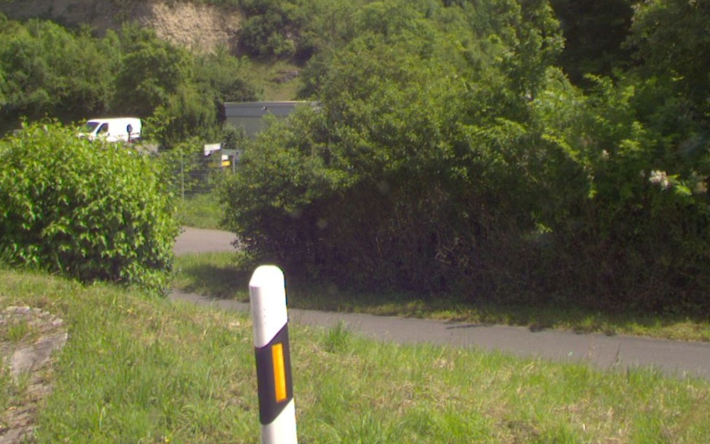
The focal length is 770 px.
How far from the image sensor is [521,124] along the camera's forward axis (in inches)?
515

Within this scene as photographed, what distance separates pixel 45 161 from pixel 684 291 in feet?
29.0

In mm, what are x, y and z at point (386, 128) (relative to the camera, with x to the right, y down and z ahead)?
(525, -1606, 13776)

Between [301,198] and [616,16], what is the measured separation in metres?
10.7

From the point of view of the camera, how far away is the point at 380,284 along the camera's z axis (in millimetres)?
13791

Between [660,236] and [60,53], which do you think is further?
[60,53]

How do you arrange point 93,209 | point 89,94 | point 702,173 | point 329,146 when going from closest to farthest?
point 93,209 < point 702,173 < point 329,146 < point 89,94

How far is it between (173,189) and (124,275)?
226 cm

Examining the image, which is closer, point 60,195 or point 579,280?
point 60,195

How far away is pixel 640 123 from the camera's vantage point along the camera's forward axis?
10.8 m

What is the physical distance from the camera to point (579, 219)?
1209 cm

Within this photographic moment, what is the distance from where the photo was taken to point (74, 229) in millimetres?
7707

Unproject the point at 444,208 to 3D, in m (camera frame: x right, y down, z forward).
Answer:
(1.48, -0.23, 13.35)

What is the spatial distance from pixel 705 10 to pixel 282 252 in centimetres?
837

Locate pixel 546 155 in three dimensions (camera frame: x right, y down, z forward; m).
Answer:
(2.83, -0.99, 11.93)

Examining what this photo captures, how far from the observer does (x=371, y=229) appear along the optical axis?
14.0 metres

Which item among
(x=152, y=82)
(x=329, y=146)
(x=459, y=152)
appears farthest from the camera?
(x=152, y=82)

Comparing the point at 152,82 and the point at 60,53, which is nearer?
the point at 152,82

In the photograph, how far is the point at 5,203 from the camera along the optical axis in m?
7.97

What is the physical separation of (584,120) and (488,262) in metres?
2.56

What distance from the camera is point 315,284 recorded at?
14770 mm

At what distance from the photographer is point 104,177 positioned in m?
7.84

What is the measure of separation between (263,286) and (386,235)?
2.78 meters
